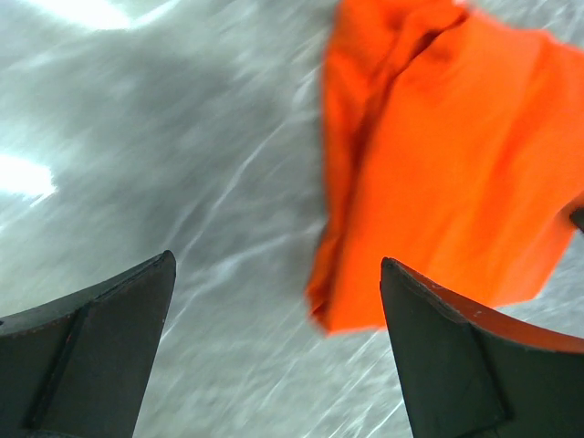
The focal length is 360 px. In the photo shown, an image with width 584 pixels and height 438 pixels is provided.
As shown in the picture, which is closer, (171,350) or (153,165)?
(153,165)

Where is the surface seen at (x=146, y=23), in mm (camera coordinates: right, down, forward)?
(-62, -85, 152)

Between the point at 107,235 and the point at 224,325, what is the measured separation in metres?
0.093

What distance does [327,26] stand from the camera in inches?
7.23

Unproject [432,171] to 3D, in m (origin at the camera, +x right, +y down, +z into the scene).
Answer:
(0.080, -0.028, 0.201)

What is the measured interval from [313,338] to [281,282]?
2.44 inches

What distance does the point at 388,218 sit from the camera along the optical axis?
0.209 meters

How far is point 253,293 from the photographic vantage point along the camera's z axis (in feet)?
0.751

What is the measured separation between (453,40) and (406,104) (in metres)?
0.035

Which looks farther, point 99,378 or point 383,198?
point 383,198

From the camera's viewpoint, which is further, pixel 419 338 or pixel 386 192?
pixel 386 192

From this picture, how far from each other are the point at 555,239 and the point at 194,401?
0.968 ft

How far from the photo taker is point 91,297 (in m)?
0.096

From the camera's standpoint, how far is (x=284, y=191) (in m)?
0.210

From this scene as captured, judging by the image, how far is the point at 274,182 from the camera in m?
0.205

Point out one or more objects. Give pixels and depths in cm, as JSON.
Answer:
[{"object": "orange t-shirt", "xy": [438, 164], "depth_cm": 20.0}]

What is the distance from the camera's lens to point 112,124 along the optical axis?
0.527 feet

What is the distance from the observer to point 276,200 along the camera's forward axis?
0.691 feet
